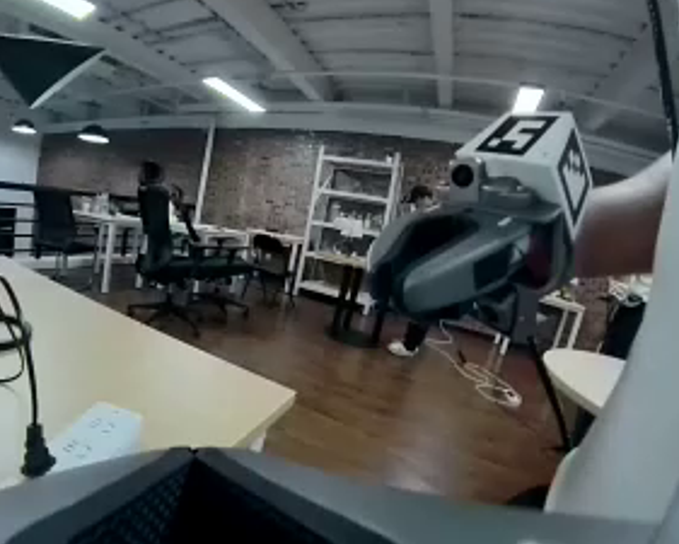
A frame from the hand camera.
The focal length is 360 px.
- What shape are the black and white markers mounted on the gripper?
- The markers are square.
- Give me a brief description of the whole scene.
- This is an indoor workspace with a wooden floor, a brick wall, desks, office chairs and a white shelving unit. A gripper with black and white square markers is held up on the right, next to someone's arm. A light-coloured table with a black plug and a white power strip is on the left.
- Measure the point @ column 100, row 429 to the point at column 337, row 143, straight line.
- ~14.8 ft
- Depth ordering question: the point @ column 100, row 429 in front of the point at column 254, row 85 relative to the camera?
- yes
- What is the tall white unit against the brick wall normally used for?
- Storing things on shelves
